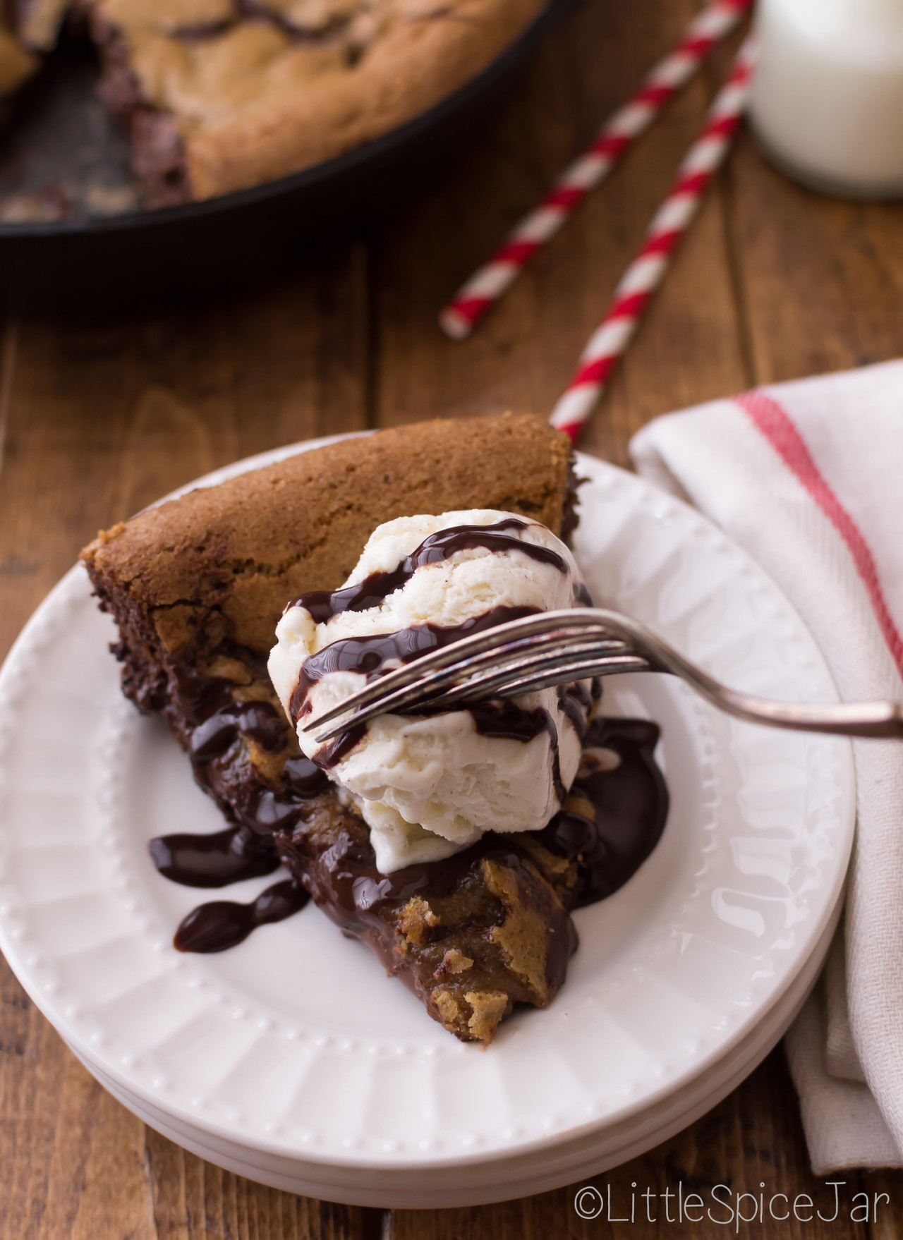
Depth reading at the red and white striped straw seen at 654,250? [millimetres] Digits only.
494
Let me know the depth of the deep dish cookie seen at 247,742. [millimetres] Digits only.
349
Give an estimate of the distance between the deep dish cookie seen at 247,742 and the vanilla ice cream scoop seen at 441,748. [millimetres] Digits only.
52
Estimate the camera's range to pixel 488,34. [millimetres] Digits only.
467
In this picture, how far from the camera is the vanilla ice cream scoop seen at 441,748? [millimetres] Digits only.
314
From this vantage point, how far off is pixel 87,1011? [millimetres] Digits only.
323
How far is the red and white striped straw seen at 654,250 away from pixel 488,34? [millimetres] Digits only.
75
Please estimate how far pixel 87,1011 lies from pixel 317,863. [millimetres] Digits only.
50
